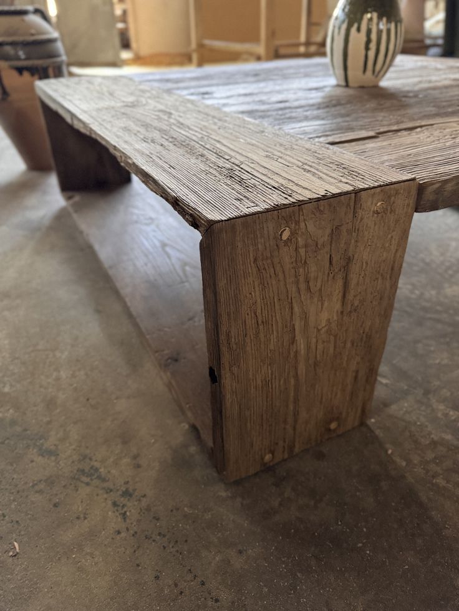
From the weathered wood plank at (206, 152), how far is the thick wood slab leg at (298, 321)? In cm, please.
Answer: 28.8 centimeters
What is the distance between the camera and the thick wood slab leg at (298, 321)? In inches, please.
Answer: 37.4 inches
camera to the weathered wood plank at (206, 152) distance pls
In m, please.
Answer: 1.020 meters
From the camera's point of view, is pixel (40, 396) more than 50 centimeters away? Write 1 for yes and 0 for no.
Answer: 1
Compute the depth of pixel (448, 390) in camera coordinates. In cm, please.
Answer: 124.8 centimeters
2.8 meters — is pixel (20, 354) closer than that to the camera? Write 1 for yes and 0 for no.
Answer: 1
